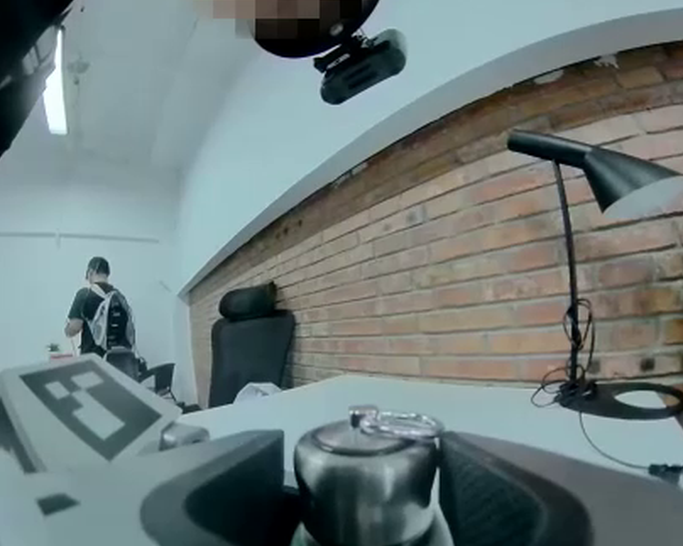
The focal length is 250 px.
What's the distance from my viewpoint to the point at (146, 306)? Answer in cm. ~269 cm
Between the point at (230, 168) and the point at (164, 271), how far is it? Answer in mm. ~2223 mm
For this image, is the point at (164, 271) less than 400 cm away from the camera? yes
